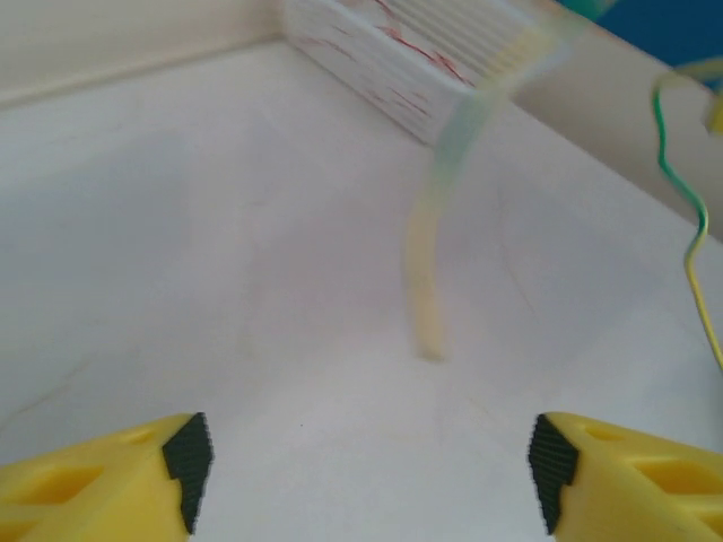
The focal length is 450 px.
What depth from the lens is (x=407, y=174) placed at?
19.85 inches

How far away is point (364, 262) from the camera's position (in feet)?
1.354

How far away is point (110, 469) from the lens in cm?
7.0

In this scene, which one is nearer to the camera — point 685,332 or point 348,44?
point 685,332

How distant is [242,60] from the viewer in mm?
564

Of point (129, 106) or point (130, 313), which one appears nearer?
point (130, 313)

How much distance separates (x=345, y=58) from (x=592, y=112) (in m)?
0.370

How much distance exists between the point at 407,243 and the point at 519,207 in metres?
0.165

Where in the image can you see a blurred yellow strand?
(427, 294)

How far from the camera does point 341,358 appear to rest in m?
0.350

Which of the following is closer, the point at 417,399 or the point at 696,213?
the point at 417,399

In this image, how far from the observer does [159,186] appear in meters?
0.411

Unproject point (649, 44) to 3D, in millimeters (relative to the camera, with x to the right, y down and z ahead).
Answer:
(365, -288, 560)

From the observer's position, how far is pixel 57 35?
443 millimetres

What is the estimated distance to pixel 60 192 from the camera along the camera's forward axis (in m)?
0.381

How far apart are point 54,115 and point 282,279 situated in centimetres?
28.9

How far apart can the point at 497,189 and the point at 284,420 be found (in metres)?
0.366

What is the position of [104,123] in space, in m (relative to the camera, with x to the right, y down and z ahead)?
(-0.259, -0.148, 0.442)
